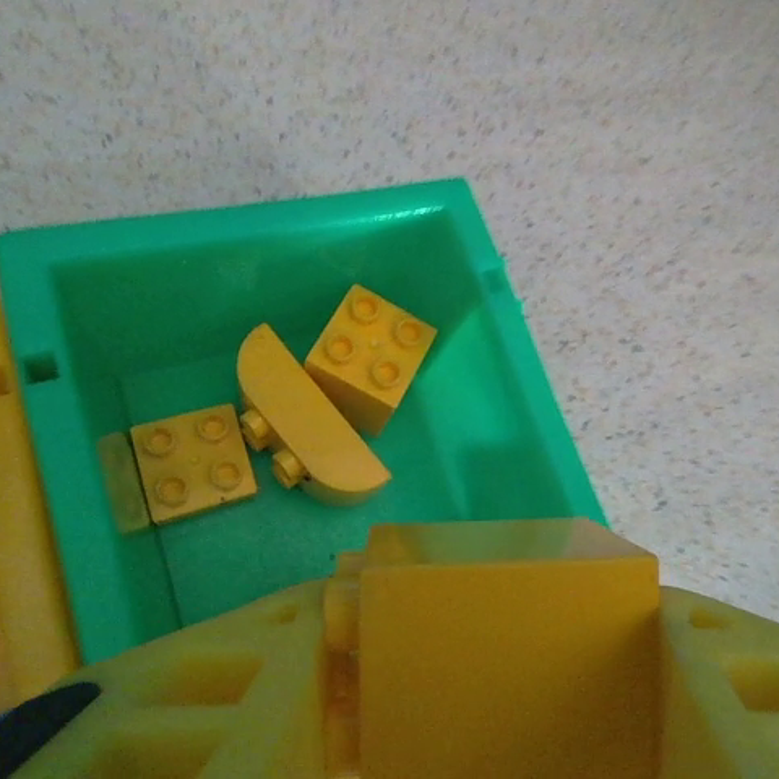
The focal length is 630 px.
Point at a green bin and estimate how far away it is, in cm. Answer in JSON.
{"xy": [510, 310], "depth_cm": 17.8}
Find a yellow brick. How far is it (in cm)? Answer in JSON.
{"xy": [510, 593], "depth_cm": 6.9}
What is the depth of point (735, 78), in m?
0.372
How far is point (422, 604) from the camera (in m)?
0.068
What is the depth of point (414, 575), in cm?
6.8
